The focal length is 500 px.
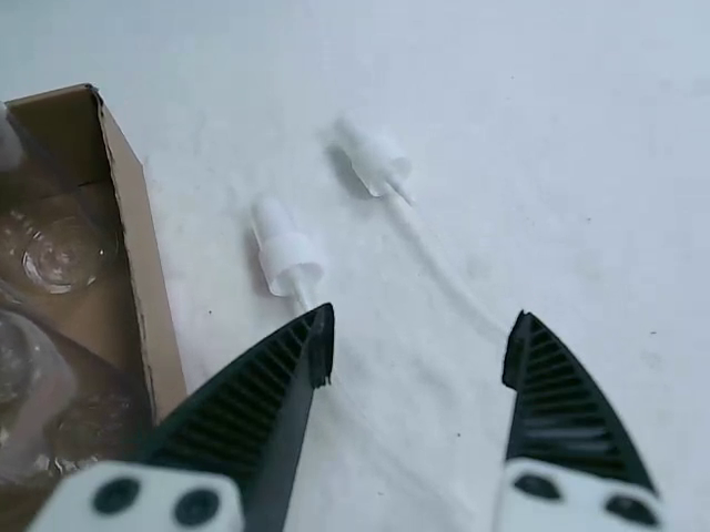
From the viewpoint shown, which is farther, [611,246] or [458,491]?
[611,246]

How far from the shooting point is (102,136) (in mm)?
218

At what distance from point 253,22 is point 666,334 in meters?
0.30

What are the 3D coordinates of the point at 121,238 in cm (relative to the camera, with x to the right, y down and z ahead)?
(-11.8, -1.3, 24.4)

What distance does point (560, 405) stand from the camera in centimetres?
10.0

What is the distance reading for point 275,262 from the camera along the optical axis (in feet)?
0.72

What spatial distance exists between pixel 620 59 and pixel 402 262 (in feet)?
0.68

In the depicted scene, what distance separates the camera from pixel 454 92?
0.996ft

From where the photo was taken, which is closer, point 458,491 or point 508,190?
point 458,491

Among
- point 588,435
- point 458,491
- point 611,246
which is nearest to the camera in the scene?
point 588,435

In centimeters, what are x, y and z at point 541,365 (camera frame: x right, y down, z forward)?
(4.0, 2.2, 11.2)

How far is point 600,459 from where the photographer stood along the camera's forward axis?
87 mm

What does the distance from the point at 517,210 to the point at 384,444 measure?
0.444 ft

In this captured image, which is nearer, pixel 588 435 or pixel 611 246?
pixel 588 435

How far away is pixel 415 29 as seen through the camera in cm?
33.2

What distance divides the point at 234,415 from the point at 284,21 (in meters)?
0.31

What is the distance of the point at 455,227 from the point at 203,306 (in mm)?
127

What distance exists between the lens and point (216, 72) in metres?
0.31

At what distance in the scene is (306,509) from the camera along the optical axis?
0.19 m

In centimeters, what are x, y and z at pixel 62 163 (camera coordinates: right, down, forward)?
(-13.4, -4.6, 22.4)

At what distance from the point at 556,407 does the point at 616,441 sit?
0.01 metres

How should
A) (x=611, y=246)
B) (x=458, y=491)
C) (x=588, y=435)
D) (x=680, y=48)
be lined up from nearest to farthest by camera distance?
(x=588, y=435)
(x=458, y=491)
(x=611, y=246)
(x=680, y=48)

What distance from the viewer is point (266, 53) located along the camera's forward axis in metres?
0.32
